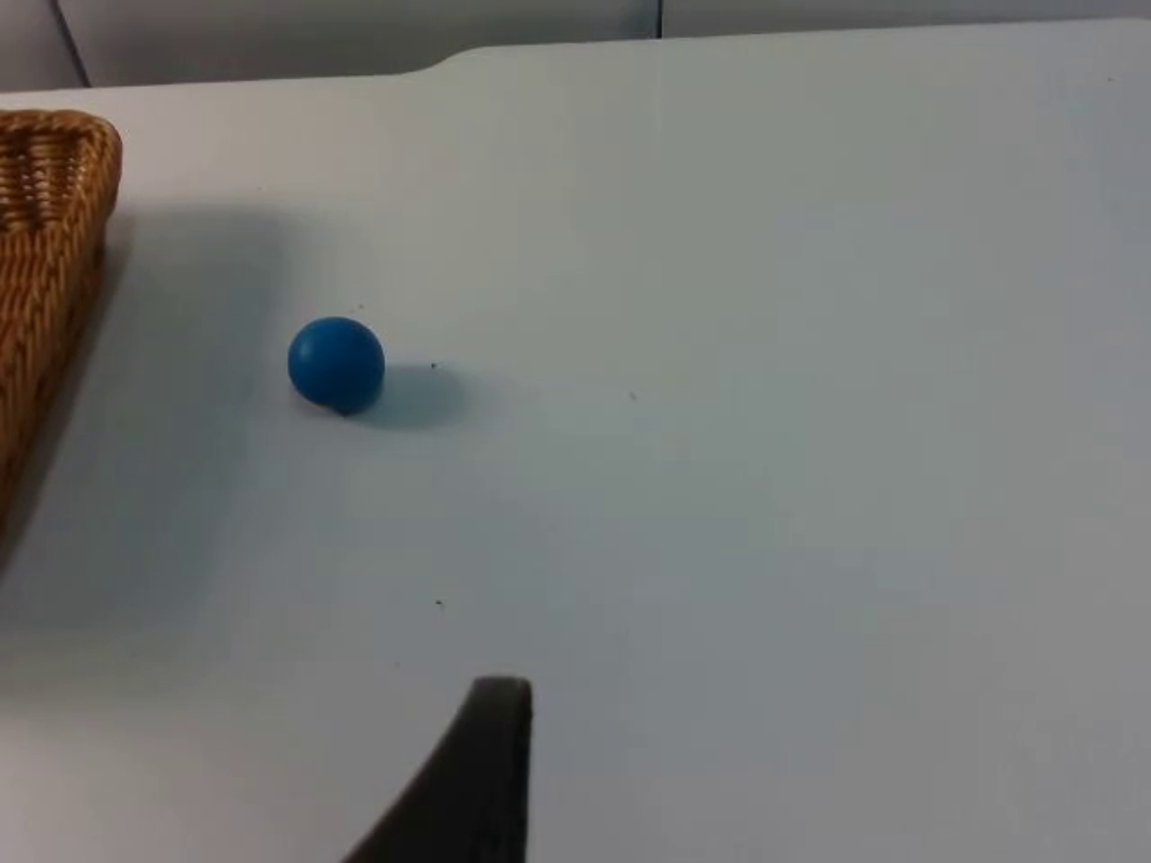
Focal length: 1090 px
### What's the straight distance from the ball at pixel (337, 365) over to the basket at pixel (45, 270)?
Between the ball at pixel (337, 365) and the basket at pixel (45, 270), the distance is 5 in.

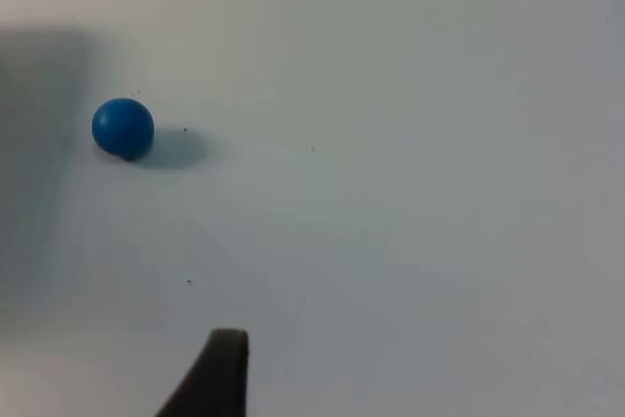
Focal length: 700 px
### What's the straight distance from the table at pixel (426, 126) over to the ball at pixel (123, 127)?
Between the table at pixel (426, 126) and the ball at pixel (123, 127), the distance is 9 in.

